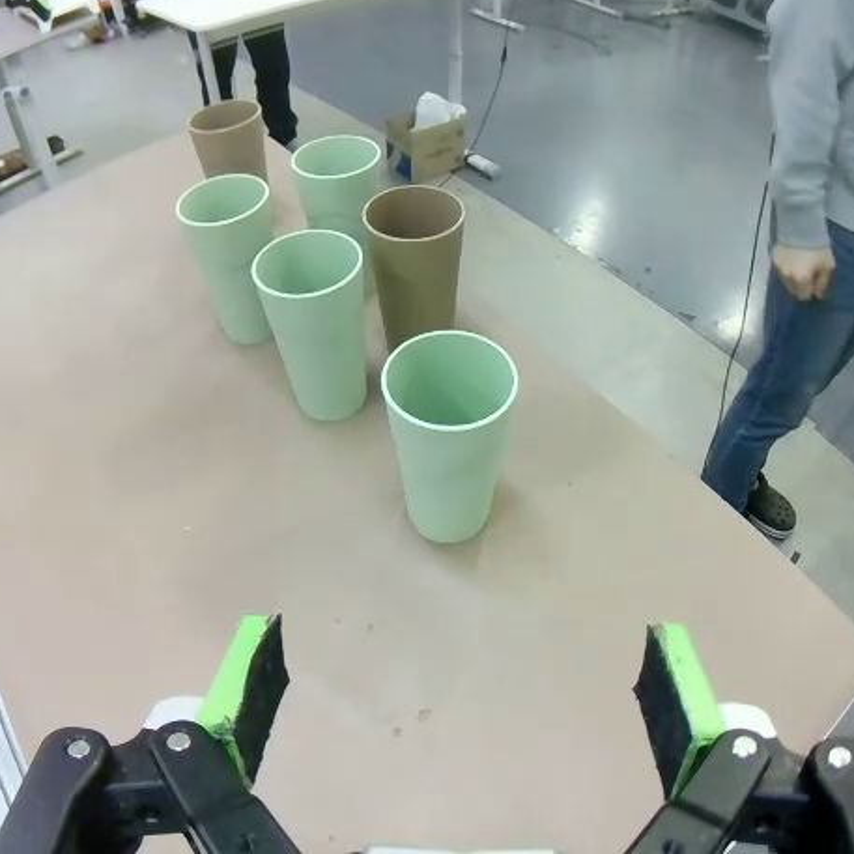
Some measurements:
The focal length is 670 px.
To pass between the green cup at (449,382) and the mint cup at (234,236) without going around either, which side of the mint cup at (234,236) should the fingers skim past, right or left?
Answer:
Right.
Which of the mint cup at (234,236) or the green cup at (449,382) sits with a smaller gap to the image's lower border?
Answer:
The green cup.
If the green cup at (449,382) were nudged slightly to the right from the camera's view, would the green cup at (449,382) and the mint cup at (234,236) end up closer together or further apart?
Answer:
Further apart.
